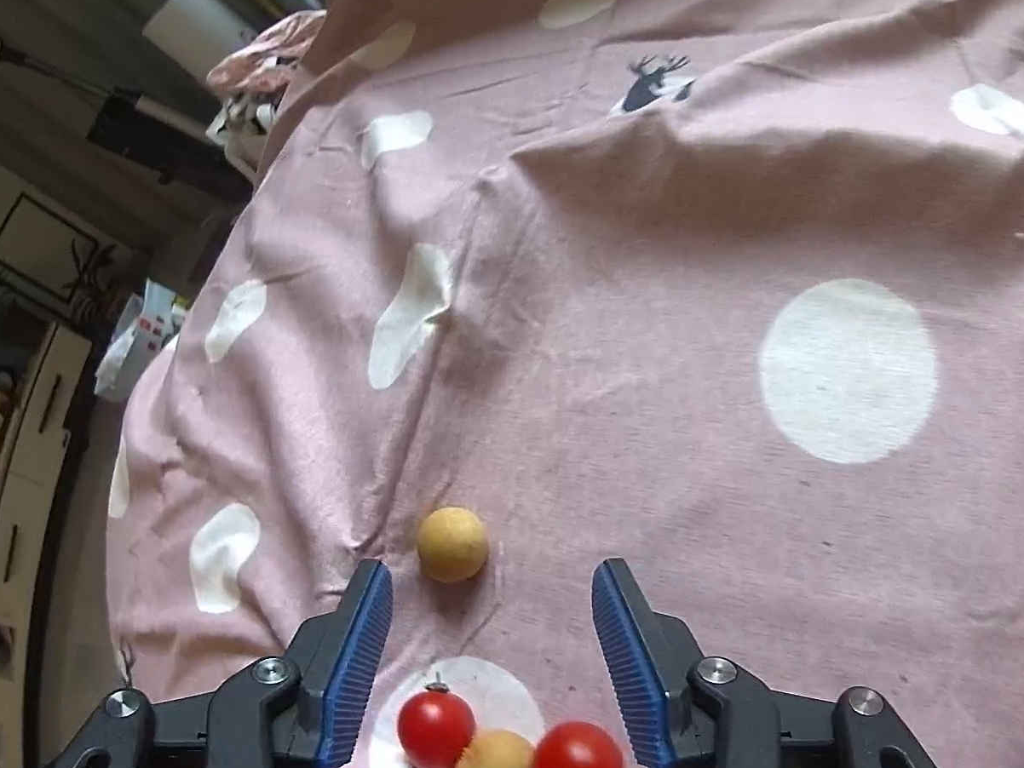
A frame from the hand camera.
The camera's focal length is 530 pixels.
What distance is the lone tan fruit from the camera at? ~18.1 centimetres.
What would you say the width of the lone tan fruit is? ~2.7 centimetres.
